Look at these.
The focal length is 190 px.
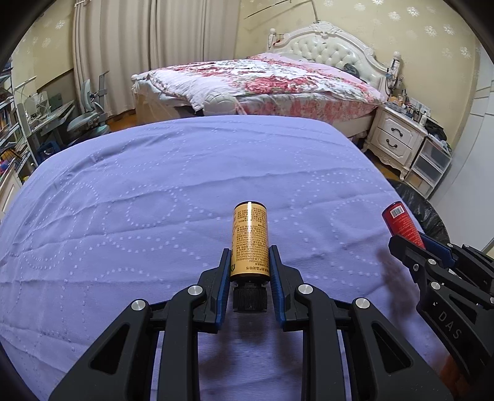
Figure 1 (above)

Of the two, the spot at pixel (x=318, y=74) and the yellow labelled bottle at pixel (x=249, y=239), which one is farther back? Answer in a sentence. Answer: The more distant is the spot at pixel (x=318, y=74).
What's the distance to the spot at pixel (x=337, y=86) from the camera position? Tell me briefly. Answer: Maybe 35.1 in.
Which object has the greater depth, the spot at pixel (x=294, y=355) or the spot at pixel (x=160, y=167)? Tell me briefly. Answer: The spot at pixel (x=160, y=167), by depth.
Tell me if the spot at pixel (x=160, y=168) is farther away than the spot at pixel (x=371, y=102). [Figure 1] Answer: no
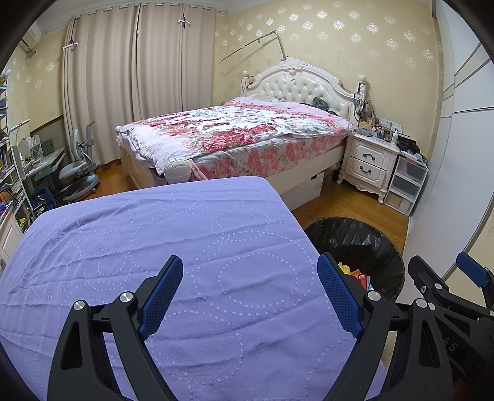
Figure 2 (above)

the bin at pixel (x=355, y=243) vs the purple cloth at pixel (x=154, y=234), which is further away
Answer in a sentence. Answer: The bin is further away.
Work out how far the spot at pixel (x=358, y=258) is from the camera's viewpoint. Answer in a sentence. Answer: It's 16.5 in away.
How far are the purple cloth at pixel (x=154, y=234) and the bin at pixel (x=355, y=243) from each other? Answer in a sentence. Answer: It's about 18.0 in.
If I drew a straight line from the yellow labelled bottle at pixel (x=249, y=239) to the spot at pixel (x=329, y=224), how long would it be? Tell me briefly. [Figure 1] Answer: Best guess: 4.0 in.
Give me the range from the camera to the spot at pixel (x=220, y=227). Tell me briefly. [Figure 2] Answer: 12.4 in.
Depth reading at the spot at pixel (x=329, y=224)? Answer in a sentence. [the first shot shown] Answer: I'd say 6.8 in.
